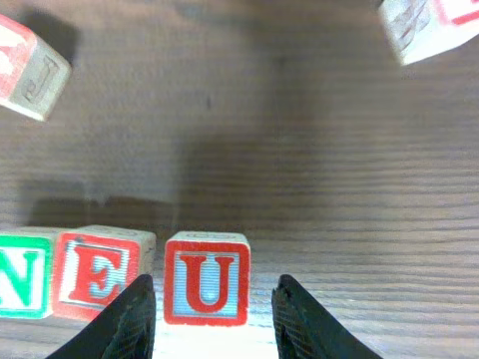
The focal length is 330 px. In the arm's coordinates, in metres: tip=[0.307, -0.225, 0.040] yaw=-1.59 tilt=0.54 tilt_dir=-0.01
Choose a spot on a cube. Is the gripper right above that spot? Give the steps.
Cube: pixel (207, 255)
Where the gripper would land: (208, 281)
Gap right in the picture ≈ 0.000 m
Gap up in the picture ≈ 0.009 m
Picture right, in the arm's axes = (cos(yaw), sin(yaw)) = (cos(-1.59), sin(-1.59)) = (-0.019, -1.000)
Picture up, in the arm's axes = (-sin(yaw), cos(yaw)) = (1.000, -0.019)
Move = gap right × picture right + gap up × picture up = 0.000 × (-0.019, -1.000) + 0.009 × (1.000, -0.019) = (0.009, 0.000) m
New position = tip + move = (0.307, -0.225) + (0.009, 0.000) = (0.316, -0.225) m
Length of the move = √(0.009² + 0.000²) = 0.009 m
Lined up (within 0.02 m)? 0.009 < 0.02, so yes
